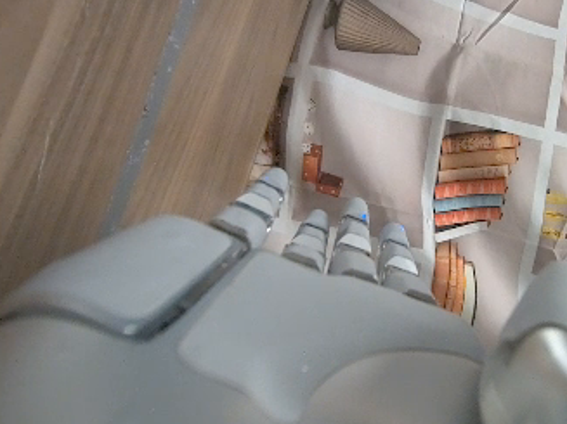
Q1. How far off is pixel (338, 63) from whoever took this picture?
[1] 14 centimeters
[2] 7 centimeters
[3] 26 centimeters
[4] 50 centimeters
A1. 4

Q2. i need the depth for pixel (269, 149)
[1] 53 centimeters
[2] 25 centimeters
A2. 1

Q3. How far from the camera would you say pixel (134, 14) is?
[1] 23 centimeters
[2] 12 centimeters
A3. 1

